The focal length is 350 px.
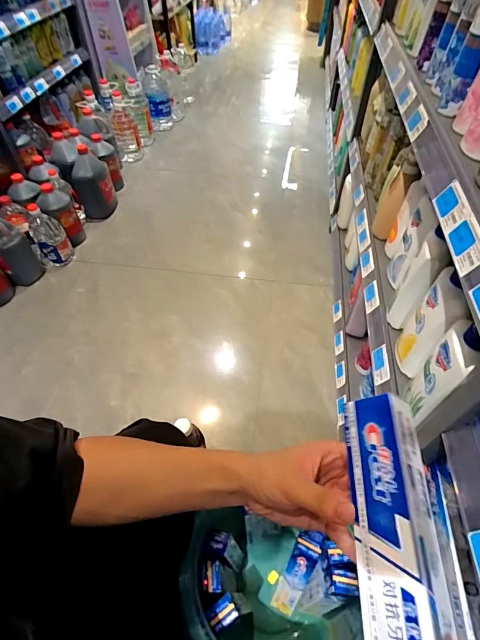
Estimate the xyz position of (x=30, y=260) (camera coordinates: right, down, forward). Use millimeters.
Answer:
(-861, -246, 1451)

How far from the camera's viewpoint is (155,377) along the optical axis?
1.159 meters

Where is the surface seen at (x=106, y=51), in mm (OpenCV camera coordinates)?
(-712, -1435, 1886)

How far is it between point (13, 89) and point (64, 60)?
0.394 m

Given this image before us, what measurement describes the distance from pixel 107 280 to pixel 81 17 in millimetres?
1509

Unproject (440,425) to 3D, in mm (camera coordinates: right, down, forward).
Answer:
(247, 130, 434)

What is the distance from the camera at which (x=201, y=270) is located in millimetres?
1457

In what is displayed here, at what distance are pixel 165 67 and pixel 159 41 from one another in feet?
1.053

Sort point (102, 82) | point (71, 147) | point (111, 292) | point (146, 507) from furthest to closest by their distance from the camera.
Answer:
point (102, 82) → point (71, 147) → point (111, 292) → point (146, 507)

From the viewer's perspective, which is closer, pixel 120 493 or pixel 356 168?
pixel 120 493

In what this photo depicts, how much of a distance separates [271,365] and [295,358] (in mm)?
83

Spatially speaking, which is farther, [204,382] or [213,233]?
[213,233]

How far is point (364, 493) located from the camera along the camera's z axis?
0.280 meters

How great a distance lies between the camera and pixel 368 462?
0.943 ft

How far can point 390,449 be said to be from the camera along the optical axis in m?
0.279

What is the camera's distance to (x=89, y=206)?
1.625 m

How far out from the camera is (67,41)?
5.956ft

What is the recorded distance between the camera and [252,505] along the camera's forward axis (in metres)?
0.362

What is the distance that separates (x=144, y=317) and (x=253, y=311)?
0.402m

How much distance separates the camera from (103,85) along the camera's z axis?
189.1 cm

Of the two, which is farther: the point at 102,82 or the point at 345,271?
the point at 102,82

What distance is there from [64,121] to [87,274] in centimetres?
90.6

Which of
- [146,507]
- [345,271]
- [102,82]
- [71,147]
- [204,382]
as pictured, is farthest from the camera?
[102,82]
